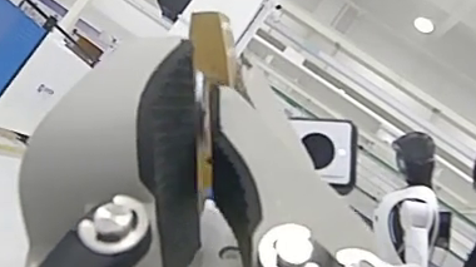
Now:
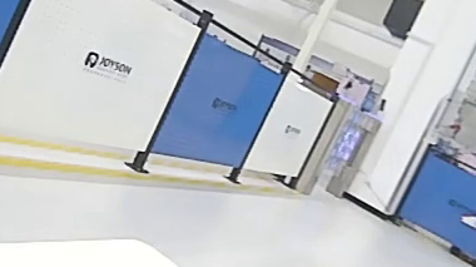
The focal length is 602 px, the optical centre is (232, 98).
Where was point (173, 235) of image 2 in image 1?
out of view
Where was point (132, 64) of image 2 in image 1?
out of view
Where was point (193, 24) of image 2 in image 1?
out of view
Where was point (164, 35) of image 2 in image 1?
out of view
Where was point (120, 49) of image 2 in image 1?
out of view
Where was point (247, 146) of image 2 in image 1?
out of view
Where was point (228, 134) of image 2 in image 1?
out of view
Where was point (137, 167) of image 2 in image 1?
out of view
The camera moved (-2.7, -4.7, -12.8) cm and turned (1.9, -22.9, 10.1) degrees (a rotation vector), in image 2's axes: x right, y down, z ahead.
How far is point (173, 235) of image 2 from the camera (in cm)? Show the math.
Same point in image 1: out of view, so can't triangulate
Estimated depth ≈ 307.1 cm
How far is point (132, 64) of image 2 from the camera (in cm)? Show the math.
Same point in image 1: out of view, so can't triangulate
Estimated depth ≈ 347.1 cm
